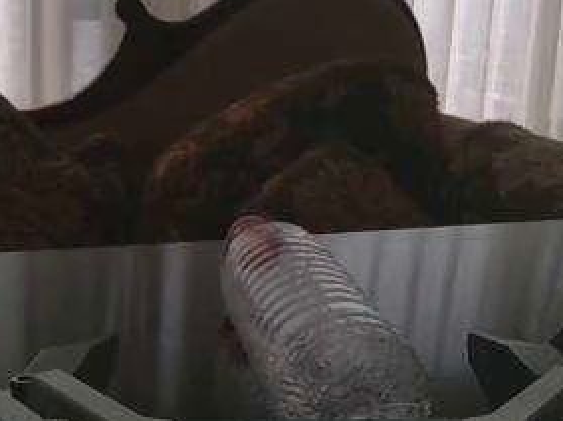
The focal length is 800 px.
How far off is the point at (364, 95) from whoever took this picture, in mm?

approximately 1716 millimetres

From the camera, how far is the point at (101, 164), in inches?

approximately 62.5 inches

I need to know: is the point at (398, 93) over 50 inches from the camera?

yes

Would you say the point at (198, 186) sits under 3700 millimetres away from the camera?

yes

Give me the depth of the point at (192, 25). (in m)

approximately 1.806 metres

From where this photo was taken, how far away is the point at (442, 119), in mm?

approximately 1880 millimetres

